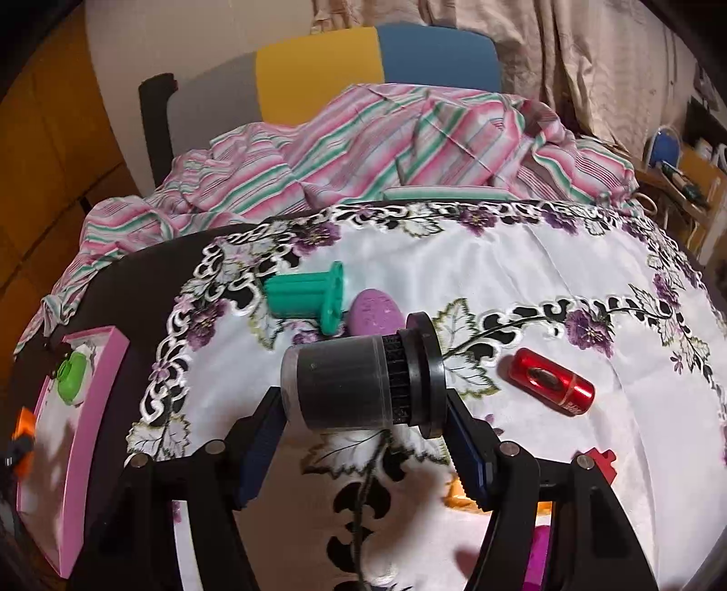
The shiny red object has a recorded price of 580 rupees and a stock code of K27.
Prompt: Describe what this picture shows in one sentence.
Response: A black gripper holds a see-through container with a black lid above a floral cloth with several small colourful objects scattered on it.

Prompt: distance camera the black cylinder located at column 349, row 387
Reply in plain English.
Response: Its depth is about 4.0 inches.

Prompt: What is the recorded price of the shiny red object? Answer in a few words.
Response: 580 rupees

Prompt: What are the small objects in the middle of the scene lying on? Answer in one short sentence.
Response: They are lying on a white cloth with a purple flower and leaf pattern.

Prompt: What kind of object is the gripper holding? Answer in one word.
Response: Container

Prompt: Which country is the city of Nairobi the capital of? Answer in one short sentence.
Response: Nairobi is the capital of Kenya.

